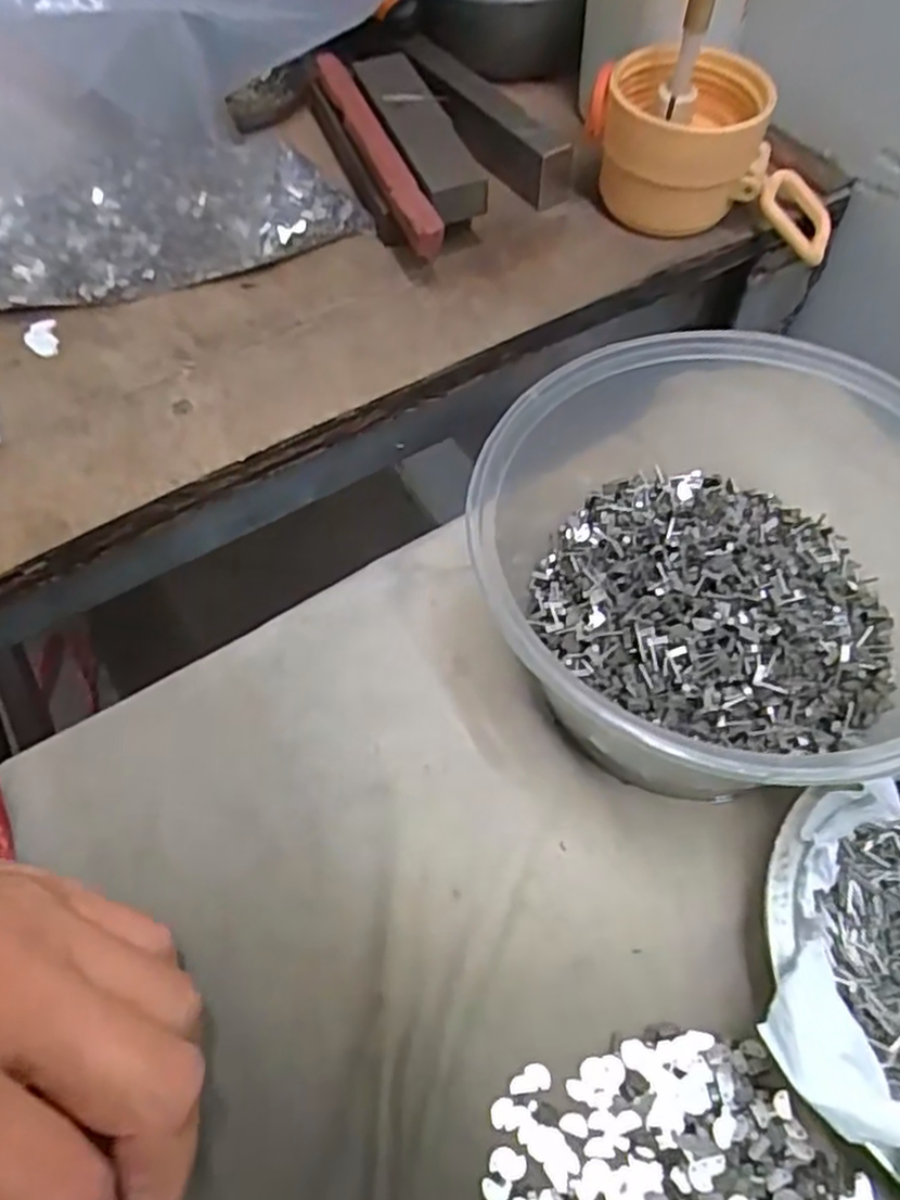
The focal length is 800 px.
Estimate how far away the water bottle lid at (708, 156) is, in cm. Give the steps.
Edges: (600, 198), (820, 198)
Real span ≈ 9.0 cm
Span in pixels = 820 - 600 = 220 px
Distance from the camera = focal length * real span / span in pixels = 800 * 9.0 / 220 = 32.7 cm
